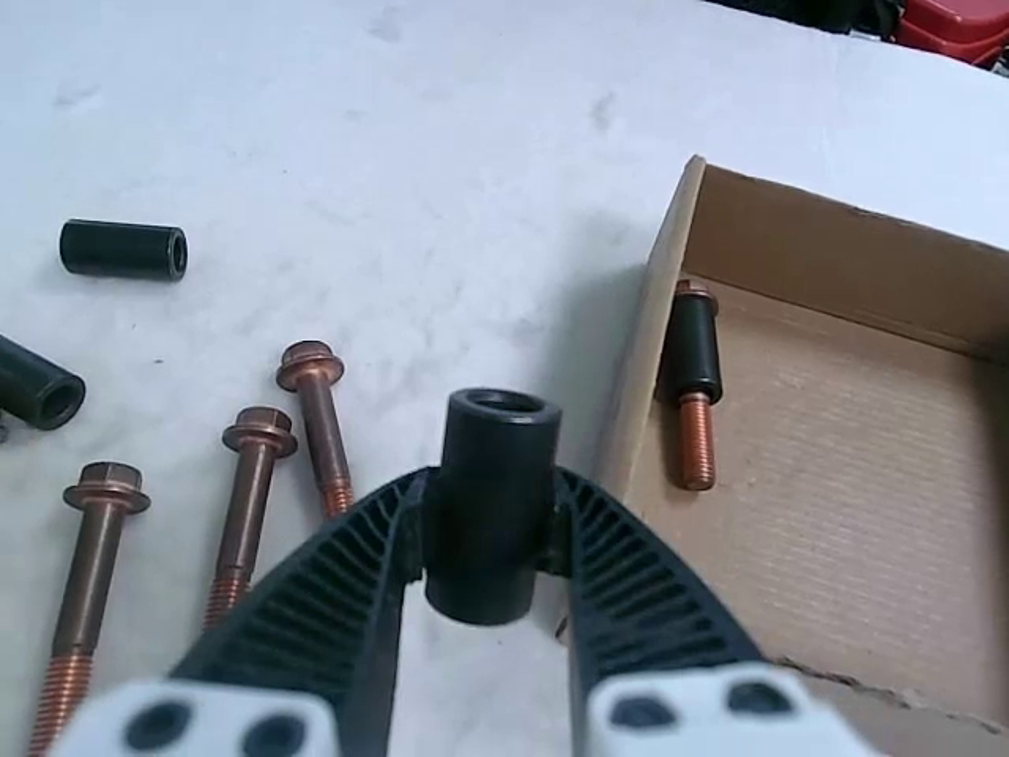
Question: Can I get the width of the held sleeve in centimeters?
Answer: 2.3

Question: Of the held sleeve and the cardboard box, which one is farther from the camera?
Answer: cardboard box

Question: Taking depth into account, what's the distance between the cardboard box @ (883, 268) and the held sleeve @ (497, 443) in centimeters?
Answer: 18.8

